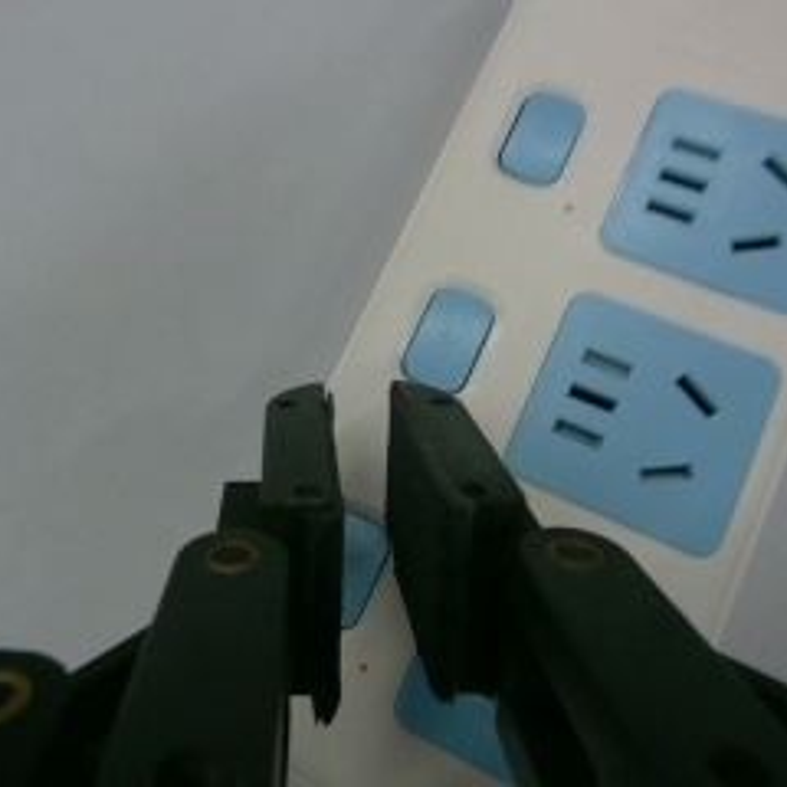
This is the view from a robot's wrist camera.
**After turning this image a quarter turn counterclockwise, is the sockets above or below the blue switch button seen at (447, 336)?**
Above.

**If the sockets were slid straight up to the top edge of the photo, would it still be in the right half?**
Yes.

